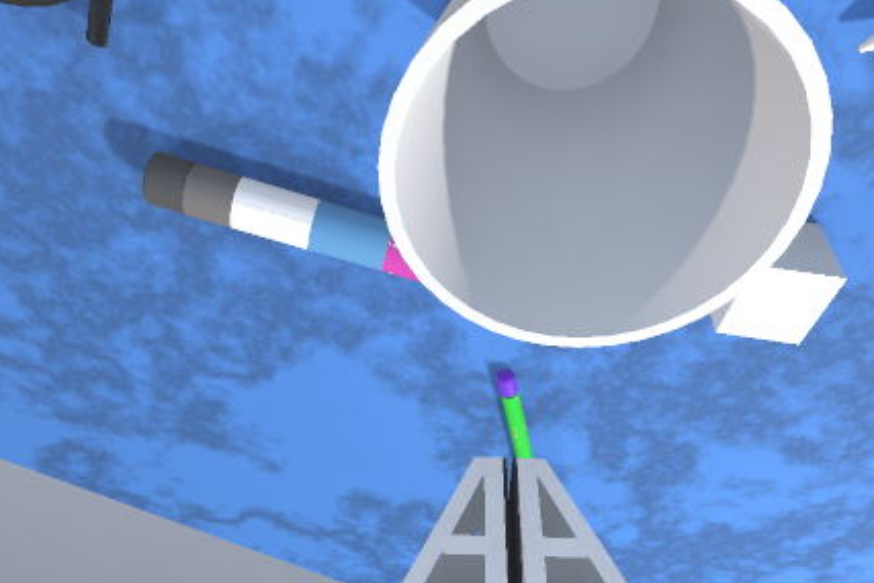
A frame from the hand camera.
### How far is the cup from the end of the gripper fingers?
Roughly 10.7cm

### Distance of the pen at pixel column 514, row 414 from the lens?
Roughly 31.0cm

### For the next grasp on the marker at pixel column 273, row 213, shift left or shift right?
Left

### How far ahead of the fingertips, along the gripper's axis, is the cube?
Roughly 10.6cm

